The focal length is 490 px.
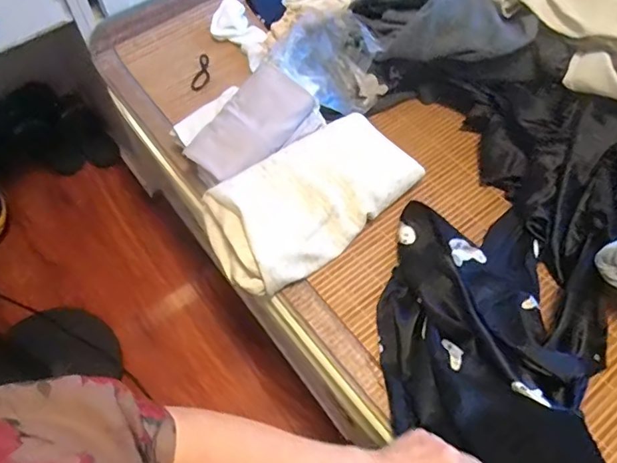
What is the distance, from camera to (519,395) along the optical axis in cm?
57.6

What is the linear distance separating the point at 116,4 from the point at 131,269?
0.850 metres

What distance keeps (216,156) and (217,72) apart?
0.320m

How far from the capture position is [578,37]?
30.30 inches

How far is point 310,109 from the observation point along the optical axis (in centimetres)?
84.2

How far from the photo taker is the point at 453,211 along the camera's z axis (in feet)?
2.718

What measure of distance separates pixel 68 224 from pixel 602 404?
55.11 inches

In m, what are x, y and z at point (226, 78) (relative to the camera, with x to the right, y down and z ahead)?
(-0.173, -0.320, 1.016)

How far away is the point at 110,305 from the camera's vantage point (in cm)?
157.8

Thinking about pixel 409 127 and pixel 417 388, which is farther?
pixel 409 127

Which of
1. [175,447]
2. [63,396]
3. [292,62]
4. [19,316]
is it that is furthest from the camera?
[19,316]

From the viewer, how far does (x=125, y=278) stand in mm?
1572

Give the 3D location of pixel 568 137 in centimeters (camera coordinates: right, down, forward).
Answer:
(39.1, -14.2, 76.0)

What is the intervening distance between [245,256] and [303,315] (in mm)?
126

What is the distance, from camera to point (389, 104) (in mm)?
949

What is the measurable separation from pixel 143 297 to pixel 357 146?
3.579 feet

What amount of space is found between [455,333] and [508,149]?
1.140 ft

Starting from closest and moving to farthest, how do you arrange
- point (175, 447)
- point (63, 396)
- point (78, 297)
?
point (63, 396) < point (175, 447) < point (78, 297)

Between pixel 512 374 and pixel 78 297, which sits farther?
pixel 78 297

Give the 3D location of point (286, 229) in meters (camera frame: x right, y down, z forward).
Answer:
(-0.033, -0.004, 0.745)

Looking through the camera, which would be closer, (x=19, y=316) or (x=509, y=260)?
(x=509, y=260)

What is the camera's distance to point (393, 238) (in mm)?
789

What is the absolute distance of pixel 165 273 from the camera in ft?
5.256
